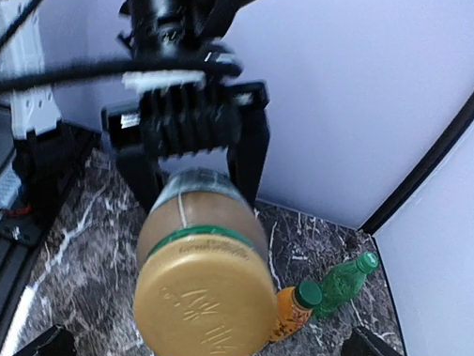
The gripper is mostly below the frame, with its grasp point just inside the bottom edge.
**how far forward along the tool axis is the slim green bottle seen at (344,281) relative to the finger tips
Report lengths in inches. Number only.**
11.4

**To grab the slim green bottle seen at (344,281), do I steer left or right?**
right

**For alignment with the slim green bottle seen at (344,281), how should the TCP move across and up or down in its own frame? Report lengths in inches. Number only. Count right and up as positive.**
8.3, -9.6

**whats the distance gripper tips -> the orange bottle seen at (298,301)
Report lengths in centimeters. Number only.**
34.8

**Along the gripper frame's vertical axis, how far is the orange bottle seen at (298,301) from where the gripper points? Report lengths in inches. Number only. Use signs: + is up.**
-9.0

